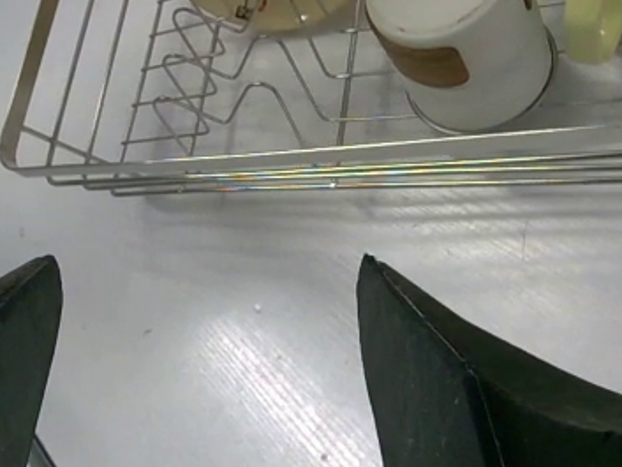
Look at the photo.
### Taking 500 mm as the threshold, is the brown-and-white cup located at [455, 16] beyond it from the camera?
Nope.

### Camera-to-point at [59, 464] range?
455 mm.

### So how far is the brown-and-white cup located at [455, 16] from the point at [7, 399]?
241 mm.

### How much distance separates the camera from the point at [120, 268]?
481 mm.

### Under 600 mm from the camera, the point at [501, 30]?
Yep.

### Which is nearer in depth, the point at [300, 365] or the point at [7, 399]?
The point at [7, 399].

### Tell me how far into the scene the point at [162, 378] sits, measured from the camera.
439 mm.

